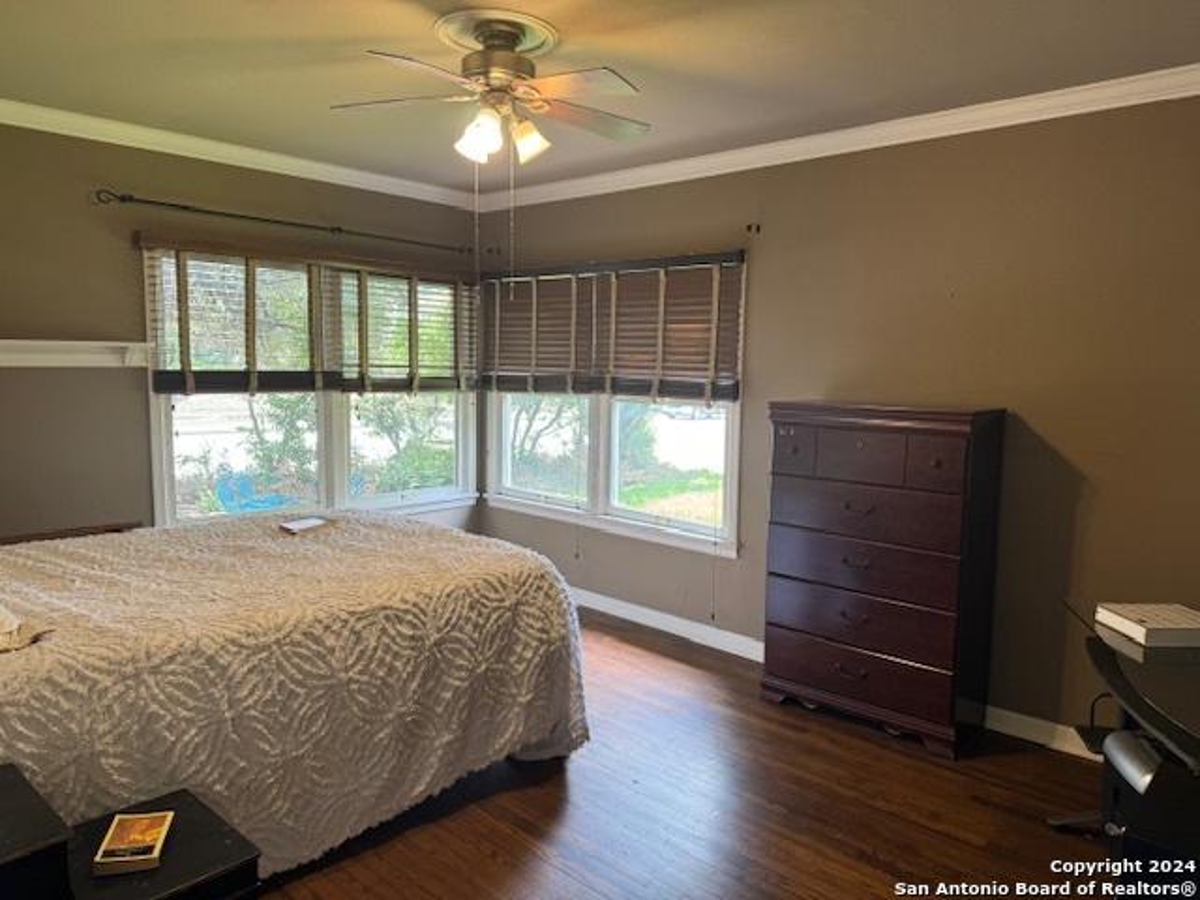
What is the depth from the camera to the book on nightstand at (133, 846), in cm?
162.1
